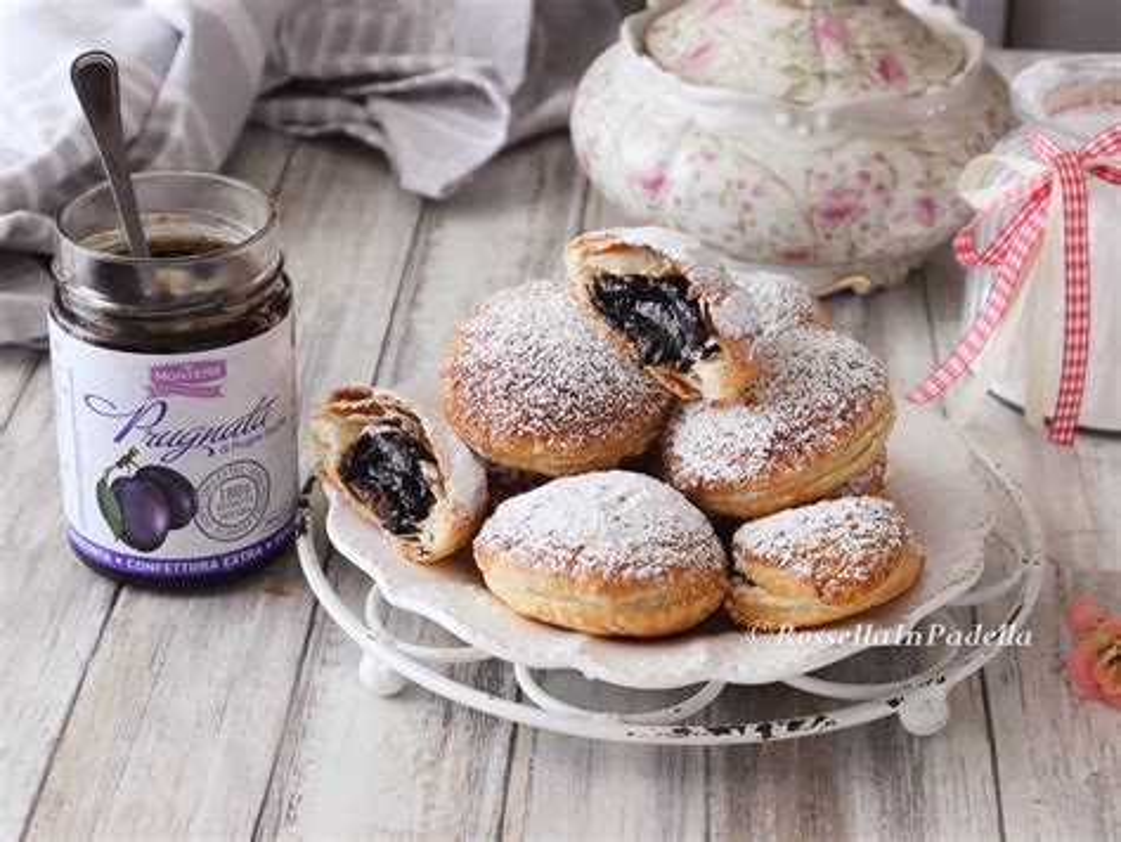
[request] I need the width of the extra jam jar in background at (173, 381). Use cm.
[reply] I'd estimate 7.5 centimeters.
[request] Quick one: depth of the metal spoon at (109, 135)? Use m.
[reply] Depth: 0.873 meters.
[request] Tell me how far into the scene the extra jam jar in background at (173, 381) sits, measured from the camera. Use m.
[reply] Close to 0.872 meters.
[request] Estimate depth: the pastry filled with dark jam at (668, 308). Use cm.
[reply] Roughly 88.6 centimeters.
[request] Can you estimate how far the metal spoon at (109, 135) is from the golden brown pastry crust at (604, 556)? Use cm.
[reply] About 20.5 centimeters apart.
